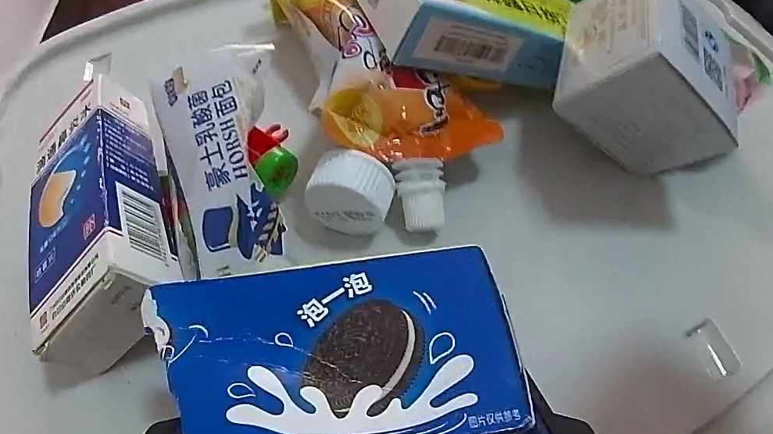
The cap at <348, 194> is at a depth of 164 mm.
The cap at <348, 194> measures 29 mm across.
